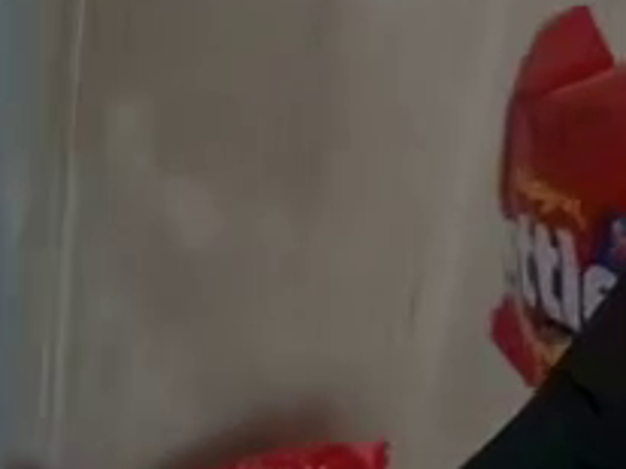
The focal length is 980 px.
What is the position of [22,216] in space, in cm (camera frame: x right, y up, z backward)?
(-5.0, 0.4, -19.6)

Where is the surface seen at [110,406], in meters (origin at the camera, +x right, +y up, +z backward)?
(-0.037, -0.033, -0.214)

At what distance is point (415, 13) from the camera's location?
0.211 meters

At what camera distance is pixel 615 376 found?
0.072 meters

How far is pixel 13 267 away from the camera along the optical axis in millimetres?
199

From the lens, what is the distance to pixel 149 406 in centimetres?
21.7

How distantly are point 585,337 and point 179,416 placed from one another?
0.496 feet

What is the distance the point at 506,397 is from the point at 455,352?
0.070ft

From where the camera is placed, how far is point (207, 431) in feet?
0.733

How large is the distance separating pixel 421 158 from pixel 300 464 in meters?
0.072

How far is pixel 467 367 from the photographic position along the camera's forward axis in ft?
0.802

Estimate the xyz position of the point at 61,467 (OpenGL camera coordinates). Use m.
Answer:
(-0.046, -0.044, -0.214)

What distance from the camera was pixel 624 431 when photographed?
0.209 ft

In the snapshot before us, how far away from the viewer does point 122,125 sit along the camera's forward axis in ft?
0.647

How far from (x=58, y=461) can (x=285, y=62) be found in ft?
0.291

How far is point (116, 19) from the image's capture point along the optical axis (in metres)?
0.191

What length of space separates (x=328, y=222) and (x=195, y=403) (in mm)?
46
